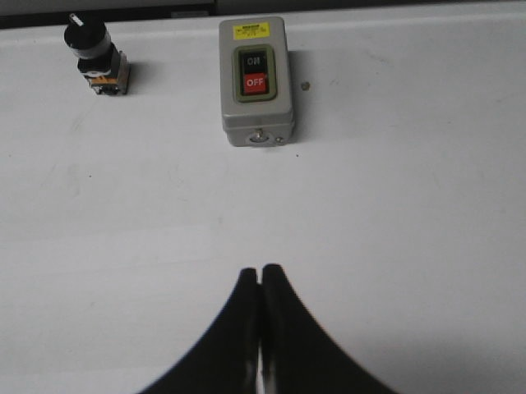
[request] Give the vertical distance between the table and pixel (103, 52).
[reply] 0.054 metres
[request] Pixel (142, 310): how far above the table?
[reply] 0.000 metres
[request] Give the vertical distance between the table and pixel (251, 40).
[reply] 0.052 metres
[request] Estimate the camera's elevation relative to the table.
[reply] 0.318 metres
